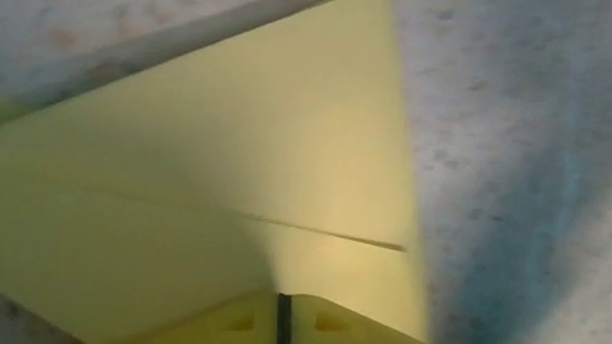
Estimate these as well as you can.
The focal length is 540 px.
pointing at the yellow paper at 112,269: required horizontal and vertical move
Left: 24 millimeters and up: 20 millimeters.

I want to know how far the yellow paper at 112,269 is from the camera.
Around 76 millimeters.

